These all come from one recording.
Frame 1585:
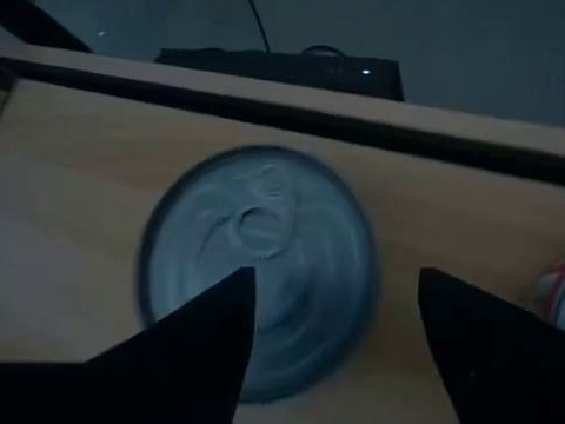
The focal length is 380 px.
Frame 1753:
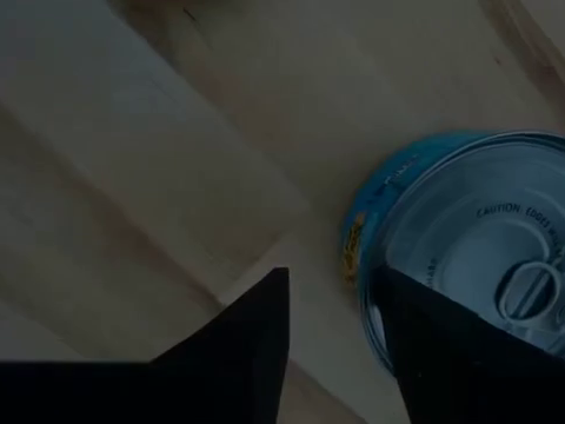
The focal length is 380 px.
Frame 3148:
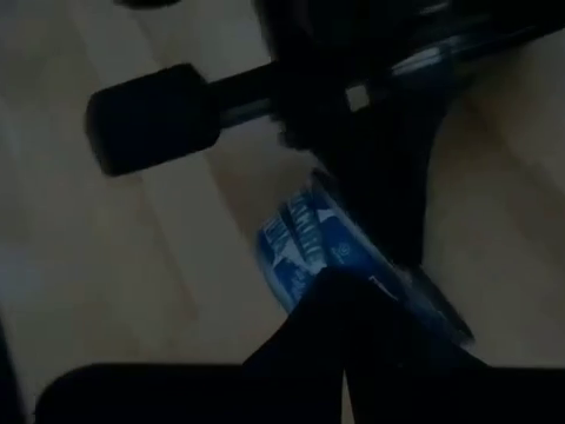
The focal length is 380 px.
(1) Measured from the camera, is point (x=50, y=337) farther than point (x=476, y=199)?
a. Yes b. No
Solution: a
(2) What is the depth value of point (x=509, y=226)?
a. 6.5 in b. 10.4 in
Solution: a
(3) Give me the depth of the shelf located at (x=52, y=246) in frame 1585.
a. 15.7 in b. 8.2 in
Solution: b
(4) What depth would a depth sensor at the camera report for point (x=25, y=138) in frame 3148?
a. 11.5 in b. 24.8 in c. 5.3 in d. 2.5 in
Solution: a
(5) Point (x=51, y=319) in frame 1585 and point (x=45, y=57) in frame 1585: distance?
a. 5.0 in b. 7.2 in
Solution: b
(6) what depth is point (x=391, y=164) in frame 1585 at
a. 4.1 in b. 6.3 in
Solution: b
